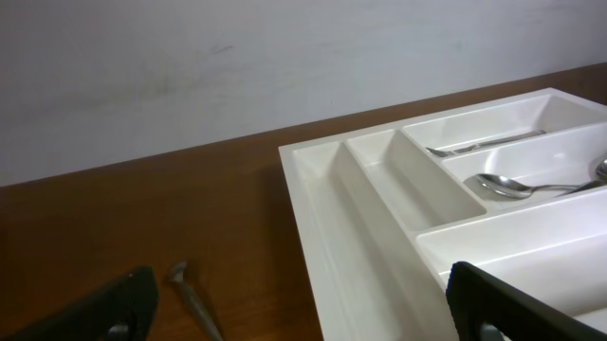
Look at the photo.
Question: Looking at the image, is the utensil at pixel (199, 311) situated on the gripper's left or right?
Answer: left

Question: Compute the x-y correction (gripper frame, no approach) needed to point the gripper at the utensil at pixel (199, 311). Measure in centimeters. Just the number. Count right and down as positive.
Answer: (-9.6, 16.8)

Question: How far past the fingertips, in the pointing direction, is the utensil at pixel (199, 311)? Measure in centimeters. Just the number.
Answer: 12.6

